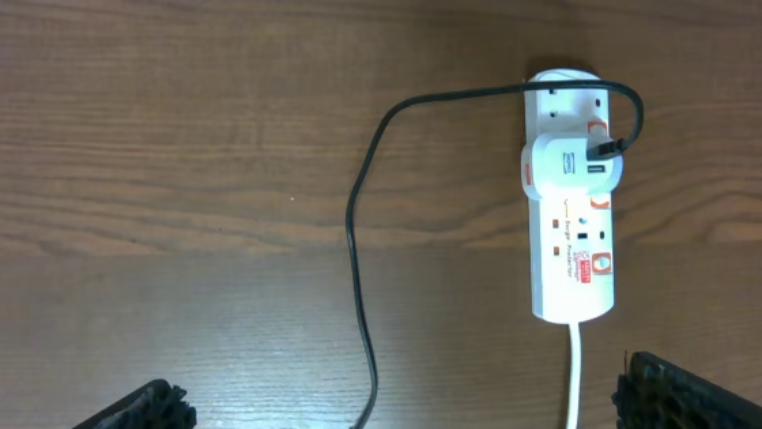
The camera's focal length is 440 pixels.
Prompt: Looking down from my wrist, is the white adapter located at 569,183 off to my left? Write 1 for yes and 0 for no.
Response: 0

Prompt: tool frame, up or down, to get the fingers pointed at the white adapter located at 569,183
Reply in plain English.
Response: In the gripper's frame, pointing straight at the white adapter located at 569,183 requires the gripper to move down.

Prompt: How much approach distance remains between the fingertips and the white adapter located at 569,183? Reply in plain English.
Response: Projected onto the approach axis, the distance from the fingertips to the white adapter located at 569,183 comes to 244 millimetres.

